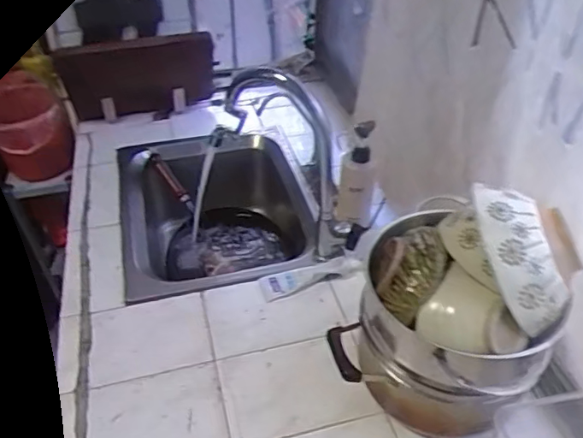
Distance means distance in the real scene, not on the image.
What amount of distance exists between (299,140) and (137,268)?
54.7cm

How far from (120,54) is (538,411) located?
1.034 metres

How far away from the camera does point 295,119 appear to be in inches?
52.33

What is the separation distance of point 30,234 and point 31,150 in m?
0.282

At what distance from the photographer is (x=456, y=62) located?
784 millimetres

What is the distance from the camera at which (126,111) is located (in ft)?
4.346

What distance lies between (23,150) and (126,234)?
18.49 inches

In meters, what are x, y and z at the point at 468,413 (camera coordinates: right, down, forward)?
(0.214, 0.235, 0.655)

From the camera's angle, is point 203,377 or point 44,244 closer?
point 203,377

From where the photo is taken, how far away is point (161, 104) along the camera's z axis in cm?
130.3

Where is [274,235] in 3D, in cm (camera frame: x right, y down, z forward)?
(-3.6, 3.6, 118.0)

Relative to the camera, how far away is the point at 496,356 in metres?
0.582

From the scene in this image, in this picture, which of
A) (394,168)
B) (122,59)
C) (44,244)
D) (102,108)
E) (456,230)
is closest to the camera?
(456,230)

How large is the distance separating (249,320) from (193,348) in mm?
100

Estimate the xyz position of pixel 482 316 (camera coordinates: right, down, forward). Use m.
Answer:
(0.213, 0.109, 0.602)

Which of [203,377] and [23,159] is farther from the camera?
[23,159]

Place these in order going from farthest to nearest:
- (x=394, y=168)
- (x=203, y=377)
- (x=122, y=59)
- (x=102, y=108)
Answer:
(x=102, y=108)
(x=122, y=59)
(x=394, y=168)
(x=203, y=377)

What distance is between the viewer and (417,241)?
2.169 ft

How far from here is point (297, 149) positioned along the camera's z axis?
1320mm

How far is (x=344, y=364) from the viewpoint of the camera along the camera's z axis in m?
0.701

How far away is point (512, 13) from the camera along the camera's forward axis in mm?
714

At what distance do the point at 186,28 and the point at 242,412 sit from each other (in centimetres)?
83.2
